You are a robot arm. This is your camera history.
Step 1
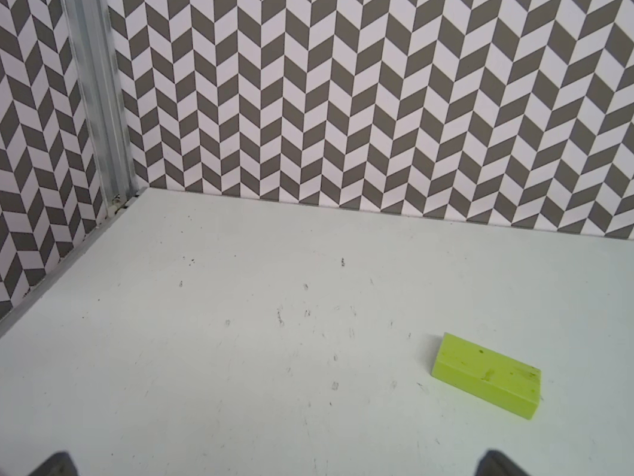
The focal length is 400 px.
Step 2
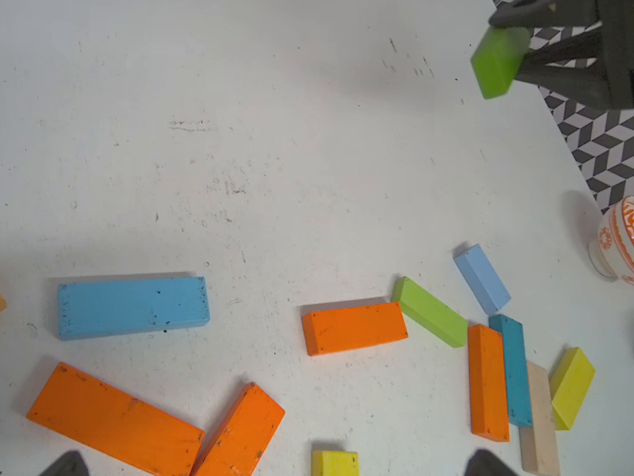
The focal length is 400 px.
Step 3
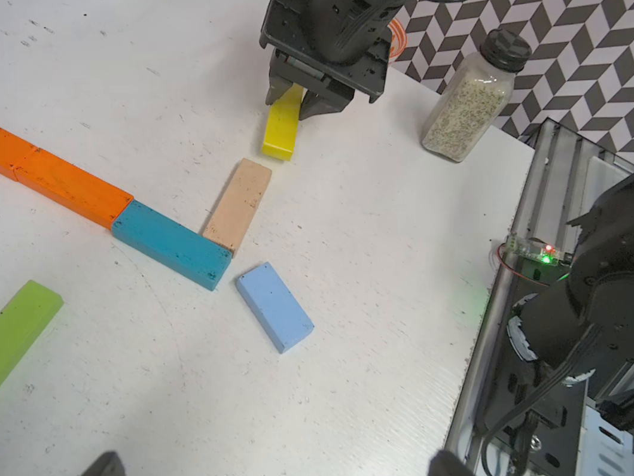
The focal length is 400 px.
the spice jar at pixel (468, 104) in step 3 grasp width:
5 centimeters
